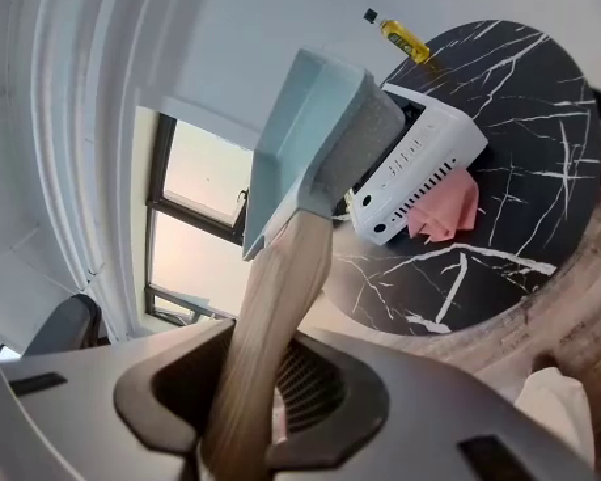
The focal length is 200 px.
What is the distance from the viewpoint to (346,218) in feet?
1.921

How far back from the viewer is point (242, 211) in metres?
1.664

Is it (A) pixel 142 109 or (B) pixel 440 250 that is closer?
(B) pixel 440 250

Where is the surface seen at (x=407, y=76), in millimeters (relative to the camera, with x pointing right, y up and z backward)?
(349, 478, -472)

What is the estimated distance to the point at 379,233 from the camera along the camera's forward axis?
375mm

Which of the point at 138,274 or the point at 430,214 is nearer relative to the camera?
the point at 430,214

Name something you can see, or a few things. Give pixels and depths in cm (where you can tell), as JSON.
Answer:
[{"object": "pink cloth", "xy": [449, 205]}, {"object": "stove", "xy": [420, 165], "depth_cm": 28.2}, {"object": "handle", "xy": [259, 329]}, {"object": "pan", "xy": [308, 144]}]

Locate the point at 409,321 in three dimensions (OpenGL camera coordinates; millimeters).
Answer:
(175, -128, -297)

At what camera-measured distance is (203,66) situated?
723 mm

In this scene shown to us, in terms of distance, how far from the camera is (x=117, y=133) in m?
0.843

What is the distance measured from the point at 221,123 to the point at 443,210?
108.2 centimetres

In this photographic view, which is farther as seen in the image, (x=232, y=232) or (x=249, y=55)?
(x=232, y=232)

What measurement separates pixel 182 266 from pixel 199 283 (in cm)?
36.2

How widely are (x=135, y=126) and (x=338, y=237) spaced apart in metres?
1.335

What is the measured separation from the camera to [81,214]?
862mm

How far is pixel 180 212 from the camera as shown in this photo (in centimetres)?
158.1

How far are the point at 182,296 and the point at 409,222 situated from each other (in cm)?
316.0

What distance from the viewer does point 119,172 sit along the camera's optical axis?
1019 mm
